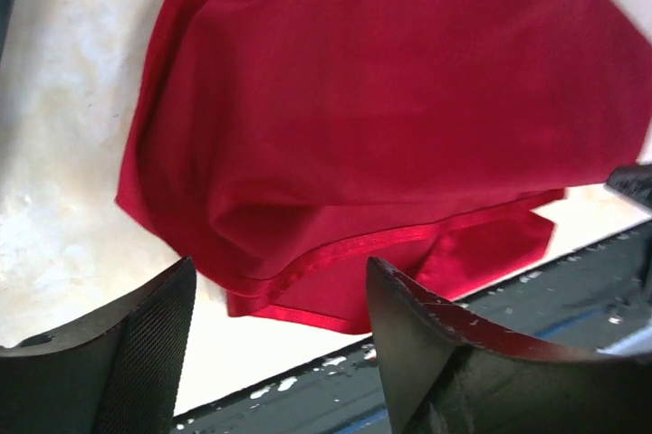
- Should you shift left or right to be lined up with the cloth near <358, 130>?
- Right
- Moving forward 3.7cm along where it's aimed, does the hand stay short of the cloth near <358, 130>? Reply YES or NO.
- YES
